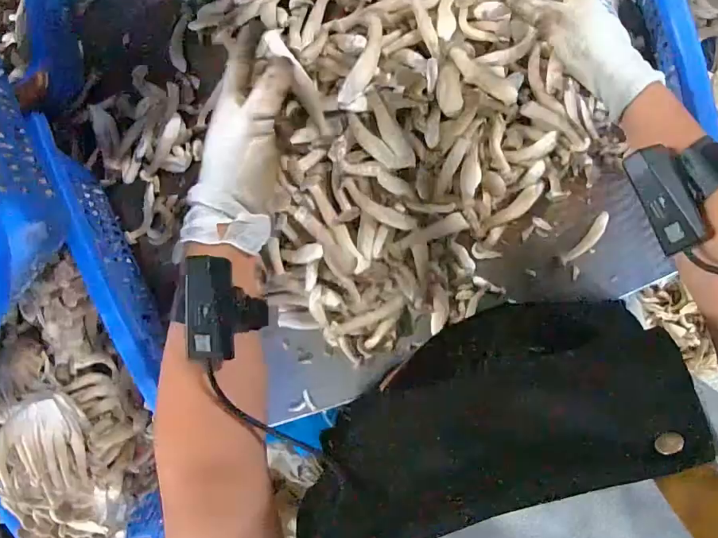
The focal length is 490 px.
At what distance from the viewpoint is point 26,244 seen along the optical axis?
1.235 feet

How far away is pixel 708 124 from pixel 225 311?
425 mm

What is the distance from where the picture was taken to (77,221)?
460mm

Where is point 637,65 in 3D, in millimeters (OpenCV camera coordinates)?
(199, -150, 290)

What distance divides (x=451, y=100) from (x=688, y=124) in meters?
0.269

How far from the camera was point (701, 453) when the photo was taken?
6.78 inches

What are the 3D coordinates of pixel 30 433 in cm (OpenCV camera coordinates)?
(-38.4, 18.5, 44.7)

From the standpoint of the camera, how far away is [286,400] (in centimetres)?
61.9

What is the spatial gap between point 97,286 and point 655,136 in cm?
51.8

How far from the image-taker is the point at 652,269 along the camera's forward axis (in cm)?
51.5

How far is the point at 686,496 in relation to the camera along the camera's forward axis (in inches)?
6.37

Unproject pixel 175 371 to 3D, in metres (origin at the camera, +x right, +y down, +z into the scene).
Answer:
(-0.133, 0.073, 0.330)

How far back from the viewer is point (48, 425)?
466 mm

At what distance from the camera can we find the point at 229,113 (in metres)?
0.352

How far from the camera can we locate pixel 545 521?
203 mm
